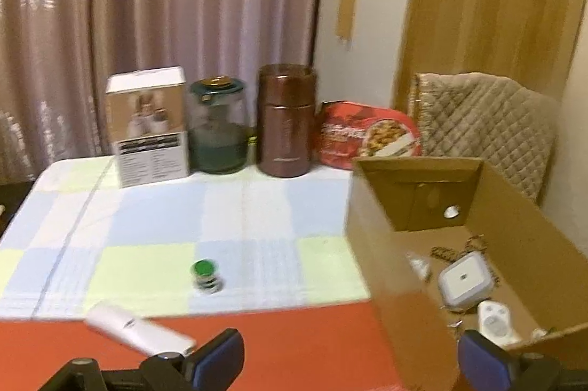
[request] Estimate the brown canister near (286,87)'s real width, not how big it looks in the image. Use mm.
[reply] ~102 millimetres
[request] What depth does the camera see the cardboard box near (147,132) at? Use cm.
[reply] ~59.9 centimetres
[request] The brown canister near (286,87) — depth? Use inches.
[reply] ~25.0 inches
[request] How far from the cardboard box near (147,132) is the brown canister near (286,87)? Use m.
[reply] ~0.252 metres
